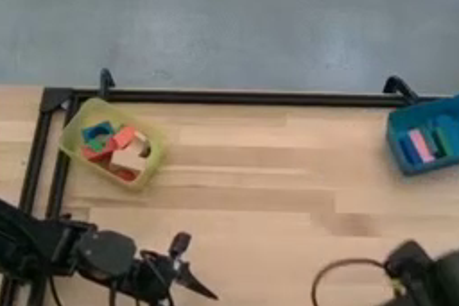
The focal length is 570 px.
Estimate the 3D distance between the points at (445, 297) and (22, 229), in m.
0.560
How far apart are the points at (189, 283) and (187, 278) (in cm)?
1.1
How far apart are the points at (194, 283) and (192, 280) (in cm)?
0.6
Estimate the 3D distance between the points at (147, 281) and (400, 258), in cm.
35.8
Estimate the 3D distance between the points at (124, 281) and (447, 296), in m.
0.456
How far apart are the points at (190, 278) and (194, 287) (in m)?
0.015
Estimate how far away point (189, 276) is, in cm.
87.4
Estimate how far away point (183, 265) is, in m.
0.882
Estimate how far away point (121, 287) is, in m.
0.841
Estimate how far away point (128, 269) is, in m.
0.841
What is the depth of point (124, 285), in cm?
83.4
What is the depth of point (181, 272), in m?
0.878
